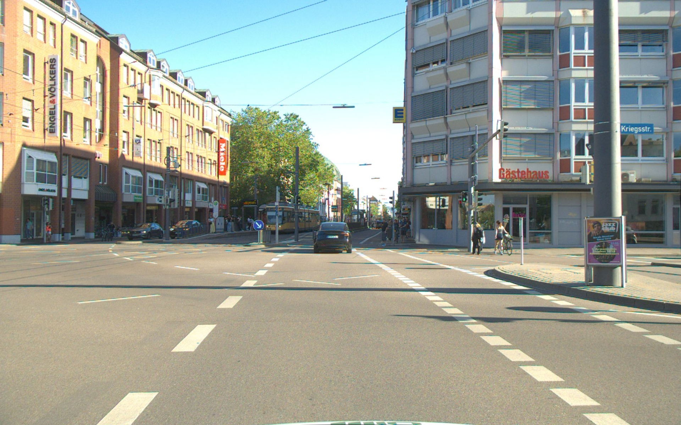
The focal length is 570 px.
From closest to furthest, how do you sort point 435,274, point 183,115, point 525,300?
1. point 525,300
2. point 435,274
3. point 183,115

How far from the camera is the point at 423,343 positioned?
678cm

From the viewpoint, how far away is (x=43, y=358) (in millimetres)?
6132

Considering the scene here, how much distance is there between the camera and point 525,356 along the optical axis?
6.18 m

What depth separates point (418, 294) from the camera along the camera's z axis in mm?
11193

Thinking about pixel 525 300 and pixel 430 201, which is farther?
pixel 430 201

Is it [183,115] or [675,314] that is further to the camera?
[183,115]

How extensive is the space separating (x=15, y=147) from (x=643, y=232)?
41.4 metres

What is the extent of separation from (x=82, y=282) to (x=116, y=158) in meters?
43.1

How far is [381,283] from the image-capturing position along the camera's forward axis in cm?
1334

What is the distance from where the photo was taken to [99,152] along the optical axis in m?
52.4

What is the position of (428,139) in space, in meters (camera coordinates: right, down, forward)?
(5.50, -4.38, 37.95)

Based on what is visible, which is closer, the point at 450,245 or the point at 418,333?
the point at 418,333

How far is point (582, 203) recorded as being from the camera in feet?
113

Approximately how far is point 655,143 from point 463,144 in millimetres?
12123

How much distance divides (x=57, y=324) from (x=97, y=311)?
44.1 inches

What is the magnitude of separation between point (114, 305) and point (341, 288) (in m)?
4.62

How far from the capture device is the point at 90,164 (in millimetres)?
49386

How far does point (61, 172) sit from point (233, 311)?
136ft

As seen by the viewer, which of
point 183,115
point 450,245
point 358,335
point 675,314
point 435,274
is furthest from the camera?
point 183,115

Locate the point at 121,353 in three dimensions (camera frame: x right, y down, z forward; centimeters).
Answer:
(-250, 153, 635)

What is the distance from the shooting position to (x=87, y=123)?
49340mm

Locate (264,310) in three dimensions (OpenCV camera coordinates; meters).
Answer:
(-1.32, 1.56, 9.25)
